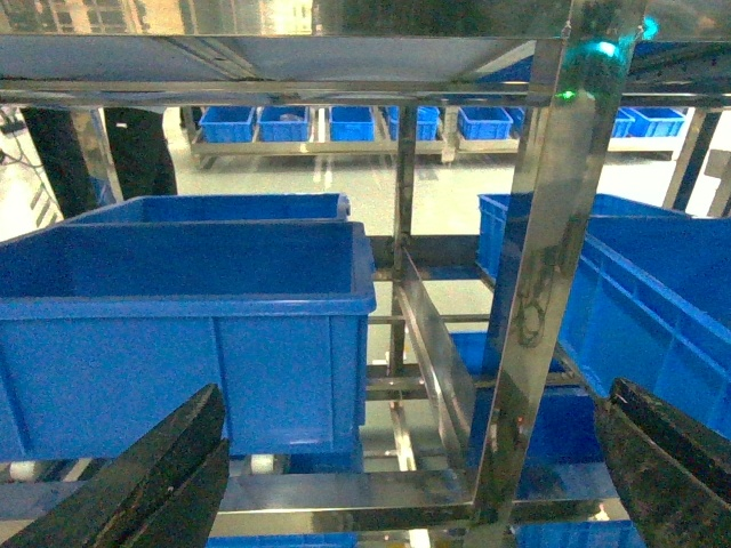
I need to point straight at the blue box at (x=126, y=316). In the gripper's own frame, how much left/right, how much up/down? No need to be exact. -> left by 22 centimetres; down by 15 centimetres
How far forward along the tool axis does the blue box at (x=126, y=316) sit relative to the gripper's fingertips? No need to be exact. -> 24 centimetres
